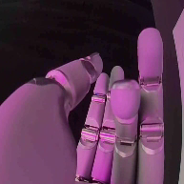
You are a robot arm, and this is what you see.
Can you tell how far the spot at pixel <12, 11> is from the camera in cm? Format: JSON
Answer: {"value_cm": 81.2}
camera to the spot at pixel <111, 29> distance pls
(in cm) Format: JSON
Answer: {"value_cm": 70.3}
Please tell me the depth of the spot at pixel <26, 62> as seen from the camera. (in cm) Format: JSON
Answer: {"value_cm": 63.1}
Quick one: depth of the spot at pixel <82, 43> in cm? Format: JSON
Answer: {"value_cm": 66.4}
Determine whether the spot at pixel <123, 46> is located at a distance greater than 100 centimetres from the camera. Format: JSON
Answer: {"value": false}
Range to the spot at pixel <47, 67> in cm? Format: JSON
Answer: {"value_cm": 61.8}
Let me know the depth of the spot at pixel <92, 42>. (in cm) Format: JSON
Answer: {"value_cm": 66.7}
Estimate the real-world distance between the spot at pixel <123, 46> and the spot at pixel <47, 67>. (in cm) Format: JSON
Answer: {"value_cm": 39.6}
